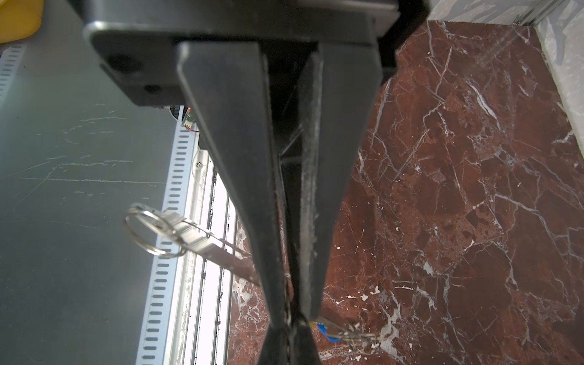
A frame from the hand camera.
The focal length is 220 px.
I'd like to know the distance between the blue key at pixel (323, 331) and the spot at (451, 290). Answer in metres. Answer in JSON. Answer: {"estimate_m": 0.230}
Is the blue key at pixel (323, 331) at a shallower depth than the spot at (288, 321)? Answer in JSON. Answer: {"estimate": false}
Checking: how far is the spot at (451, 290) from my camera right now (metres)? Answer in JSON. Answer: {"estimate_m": 0.376}
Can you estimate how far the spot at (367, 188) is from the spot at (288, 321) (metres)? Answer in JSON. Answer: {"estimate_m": 0.371}
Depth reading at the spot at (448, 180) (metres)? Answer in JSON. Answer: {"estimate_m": 0.434}
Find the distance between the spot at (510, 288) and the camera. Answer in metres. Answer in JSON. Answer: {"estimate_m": 0.385}
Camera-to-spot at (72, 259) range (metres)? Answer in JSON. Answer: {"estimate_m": 0.340}
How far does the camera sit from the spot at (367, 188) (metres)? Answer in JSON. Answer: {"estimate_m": 0.416}
